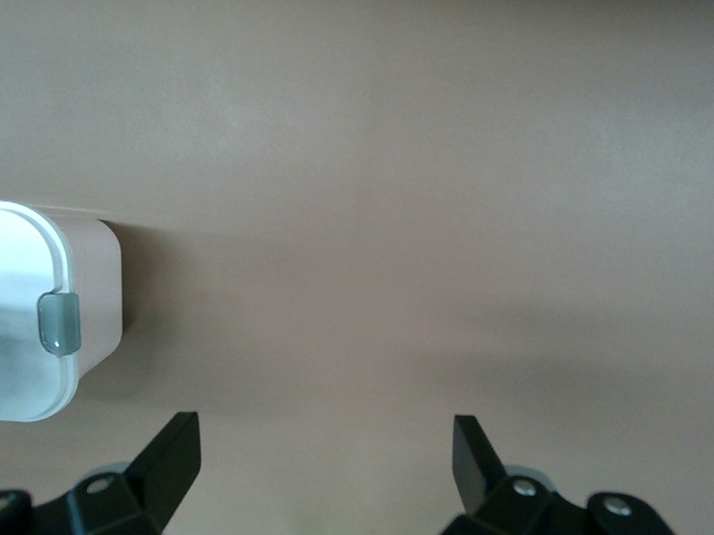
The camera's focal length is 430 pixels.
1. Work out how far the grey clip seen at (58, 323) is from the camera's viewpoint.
Maybe 43.3 cm.
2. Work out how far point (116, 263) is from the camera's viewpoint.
Maybe 55.5 cm.
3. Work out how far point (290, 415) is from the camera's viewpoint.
Maybe 60.5 cm.
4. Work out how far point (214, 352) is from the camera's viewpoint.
Maybe 59.5 cm.
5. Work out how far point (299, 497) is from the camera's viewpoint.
Maybe 62.5 cm.
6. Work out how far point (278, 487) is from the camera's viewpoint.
Maybe 62.5 cm.
